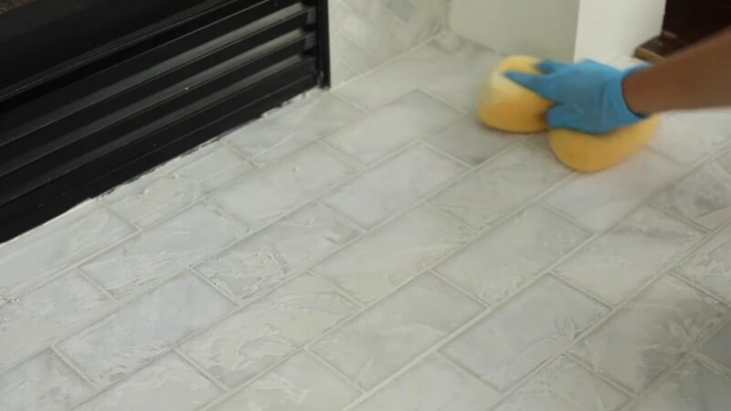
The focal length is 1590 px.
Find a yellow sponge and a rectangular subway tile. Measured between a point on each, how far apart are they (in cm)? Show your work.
Yellow sponge: pixel (564, 142), depth ~ 163.9 cm
Rectangular subway tile: pixel (145, 328), depth ~ 147.6 cm
Difference across the image ~ 44.6 cm
Depth difference = 163.9 - 147.6 = 16.3 cm
Total distance = sqrt(difference across the image**2 + depth difference**2) = sqrt(44.6**2 + 16.3**2) = 47.5 cm
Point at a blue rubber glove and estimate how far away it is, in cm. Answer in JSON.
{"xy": [582, 95], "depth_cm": 161.8}
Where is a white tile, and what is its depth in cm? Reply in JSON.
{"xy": [269, 329], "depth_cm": 147.1}
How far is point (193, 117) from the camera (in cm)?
165.3
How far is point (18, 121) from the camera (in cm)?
149.4
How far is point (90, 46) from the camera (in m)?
1.516
